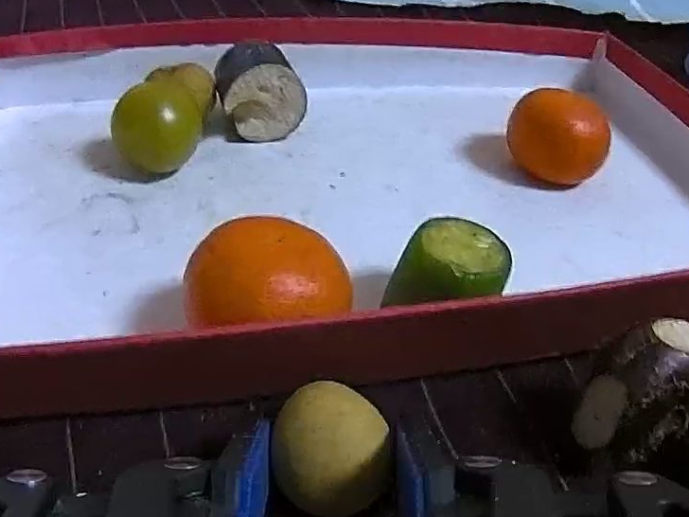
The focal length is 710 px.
1. Which would a lidar pulse from the camera bounce back from later: the green fruit at <156, 118> or the small yellow-brown round fruit at <329, 452>?
The green fruit.
2. Which direction, right or left, must x grow across the image so that the green fruit at <156, 118> gets a larger x than the small yellow-brown round fruit at <329, 452>?
Left.
3. From the camera's viewpoint, would 'go right of the small yellow-brown round fruit at <329, 452>' be a good hint for finding the green fruit at <156, 118>?
No.
